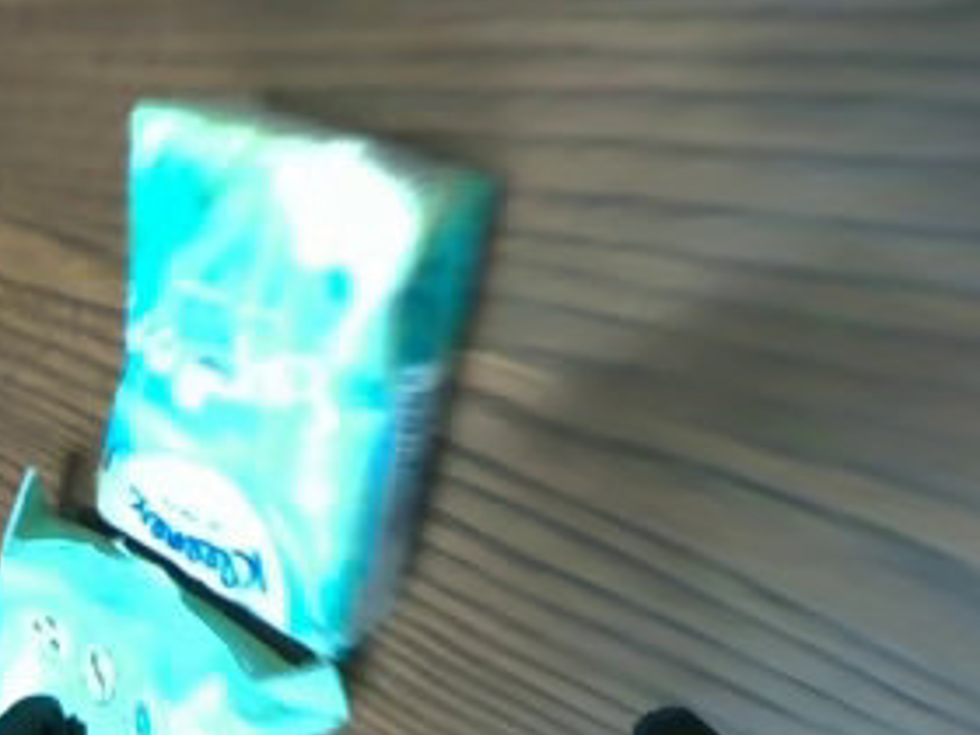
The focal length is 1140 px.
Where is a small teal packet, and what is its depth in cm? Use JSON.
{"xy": [306, 232], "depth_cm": 15.5}
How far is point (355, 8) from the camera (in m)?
0.179
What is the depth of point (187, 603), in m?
0.190
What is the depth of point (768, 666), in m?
0.159
